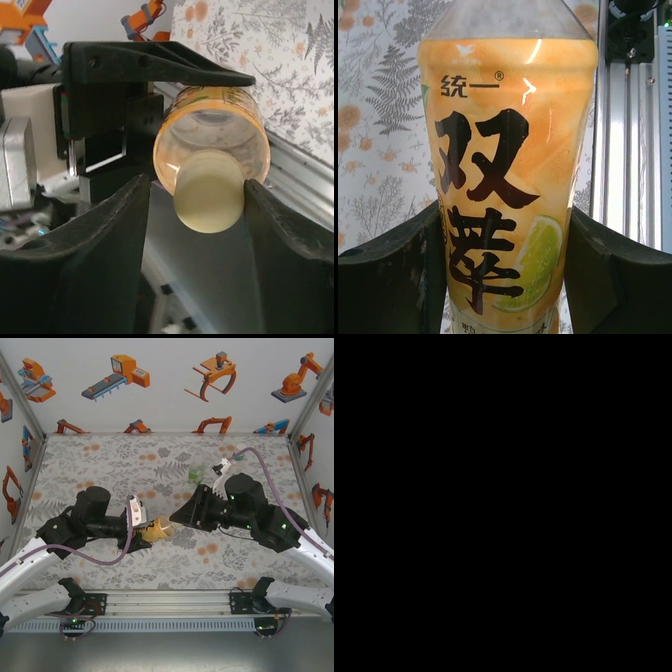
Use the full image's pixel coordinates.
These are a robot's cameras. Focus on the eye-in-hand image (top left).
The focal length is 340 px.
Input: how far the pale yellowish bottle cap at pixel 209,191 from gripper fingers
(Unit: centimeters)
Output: 1.5 cm.
